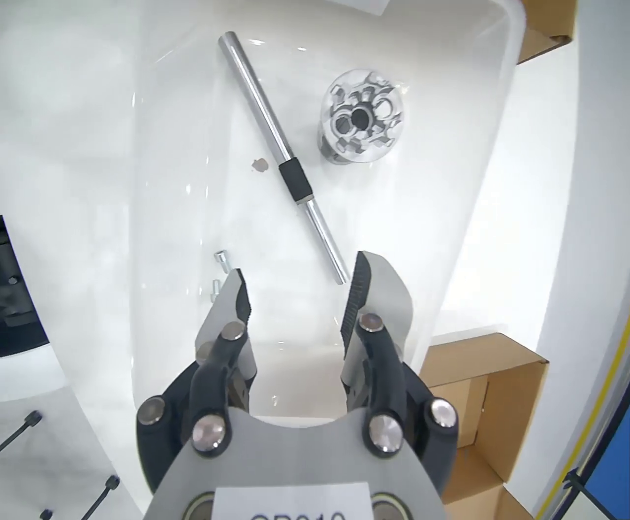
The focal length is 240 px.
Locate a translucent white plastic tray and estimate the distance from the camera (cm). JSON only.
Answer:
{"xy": [453, 148], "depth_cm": 23.9}

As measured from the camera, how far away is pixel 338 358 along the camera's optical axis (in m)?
0.271

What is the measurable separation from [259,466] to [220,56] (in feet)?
0.854

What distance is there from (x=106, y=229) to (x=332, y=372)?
274 mm

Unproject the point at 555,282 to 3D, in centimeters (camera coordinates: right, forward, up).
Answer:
(31.4, 28.1, -3.7)

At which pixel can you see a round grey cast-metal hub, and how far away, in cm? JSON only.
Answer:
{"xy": [361, 121], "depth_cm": 15.4}

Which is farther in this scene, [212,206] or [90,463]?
[90,463]

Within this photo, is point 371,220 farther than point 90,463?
No

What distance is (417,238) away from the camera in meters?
0.255

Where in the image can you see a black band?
(296, 180)

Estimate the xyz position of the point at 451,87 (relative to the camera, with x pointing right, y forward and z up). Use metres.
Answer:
(0.141, 0.223, 0.165)

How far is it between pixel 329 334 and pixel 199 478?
0.222 m

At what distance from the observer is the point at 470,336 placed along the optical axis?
284 millimetres

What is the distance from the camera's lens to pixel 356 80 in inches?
5.85

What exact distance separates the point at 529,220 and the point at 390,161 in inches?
7.23

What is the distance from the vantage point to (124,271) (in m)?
0.218

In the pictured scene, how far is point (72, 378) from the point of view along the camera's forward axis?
237 mm

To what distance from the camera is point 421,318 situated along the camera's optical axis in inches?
10.93

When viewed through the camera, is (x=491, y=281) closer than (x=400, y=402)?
No

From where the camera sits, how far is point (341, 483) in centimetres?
4.7
